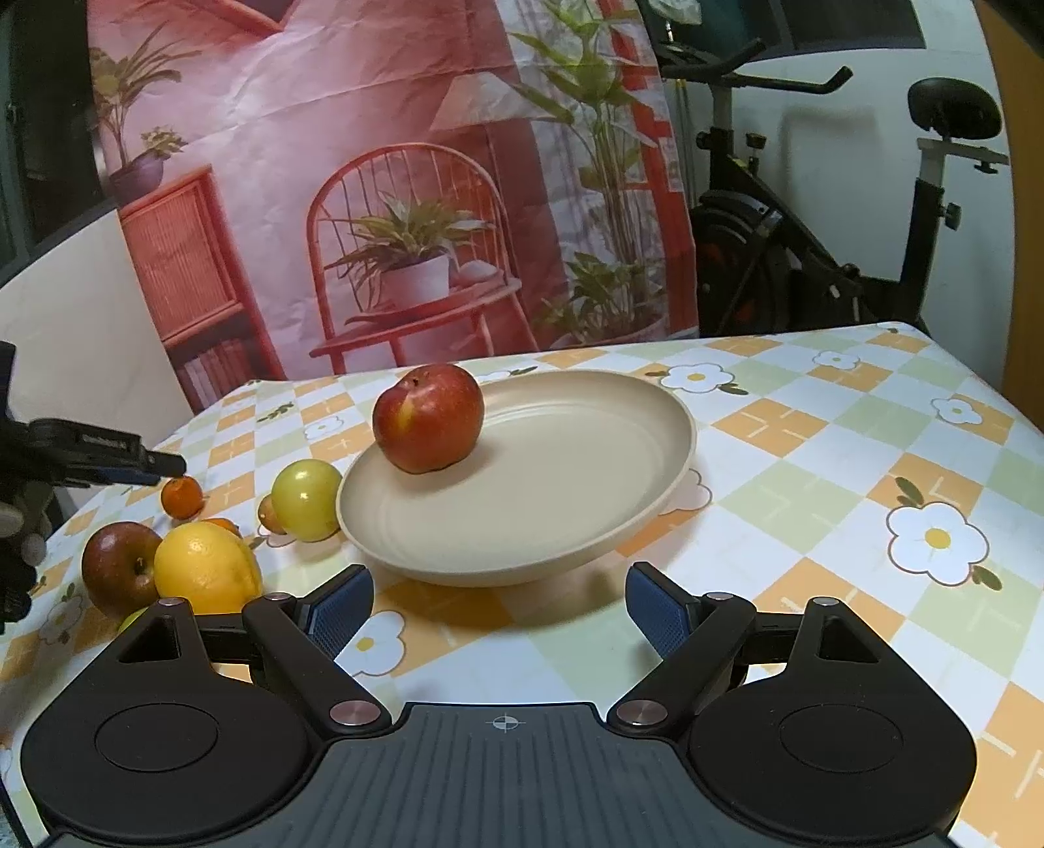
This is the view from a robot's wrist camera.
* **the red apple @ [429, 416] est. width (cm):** 6.6
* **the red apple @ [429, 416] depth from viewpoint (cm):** 26.9
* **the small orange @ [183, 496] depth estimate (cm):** 32.7
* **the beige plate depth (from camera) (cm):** 27.3
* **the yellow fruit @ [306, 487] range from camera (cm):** 25.2
